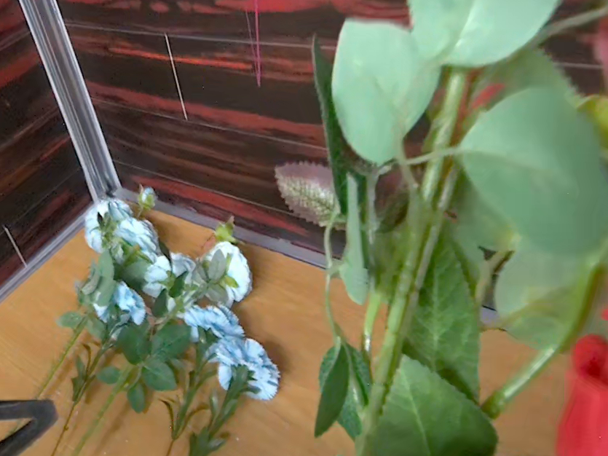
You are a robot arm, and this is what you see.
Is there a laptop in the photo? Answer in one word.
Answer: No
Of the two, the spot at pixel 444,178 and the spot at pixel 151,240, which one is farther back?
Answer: The spot at pixel 151,240
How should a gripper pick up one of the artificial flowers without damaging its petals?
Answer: Grip it gently by the stem and keep the jaws off the petals.
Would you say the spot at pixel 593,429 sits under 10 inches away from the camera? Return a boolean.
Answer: True
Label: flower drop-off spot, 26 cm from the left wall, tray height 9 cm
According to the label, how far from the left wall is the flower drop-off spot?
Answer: 26 cm
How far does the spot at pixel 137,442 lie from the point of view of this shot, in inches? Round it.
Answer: 19 inches
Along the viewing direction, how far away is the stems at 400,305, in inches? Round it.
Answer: 6 inches
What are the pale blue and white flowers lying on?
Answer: They are lying on a light brown wooden-looking surface.
